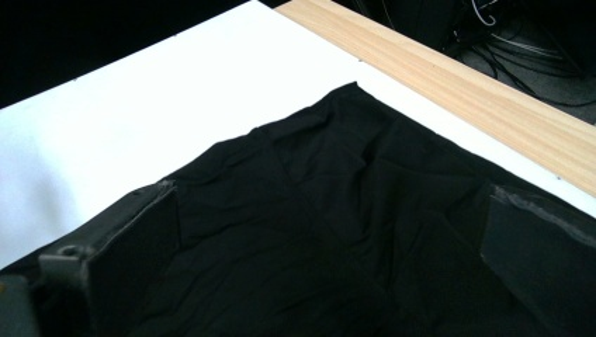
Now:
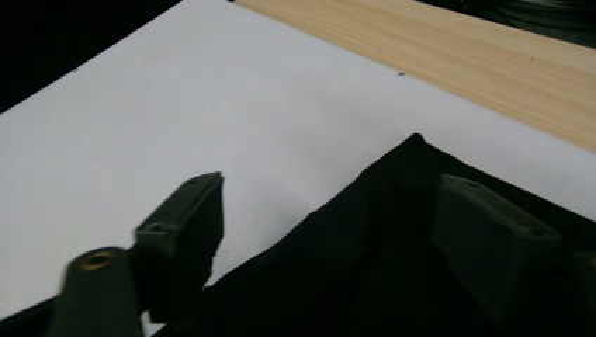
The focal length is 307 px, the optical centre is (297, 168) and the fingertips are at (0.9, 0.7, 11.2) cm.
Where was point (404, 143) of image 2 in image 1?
[344, 86]
